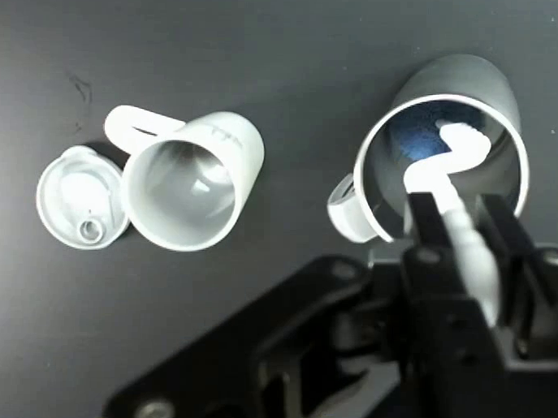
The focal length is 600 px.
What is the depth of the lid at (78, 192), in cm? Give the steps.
Actual size ~ 9.5 cm
Endpoints: (71, 146), (88, 248)
Size in pixels = sqrt((88 - 71)**2 + (248 - 146)**2) = 103 px
Distance from the camera = focal length * actual size / size in pixels = 600 * 9.5 / 103 = 55.3 cm
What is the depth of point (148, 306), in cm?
58.9
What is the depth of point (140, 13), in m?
0.510
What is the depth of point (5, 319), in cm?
60.1
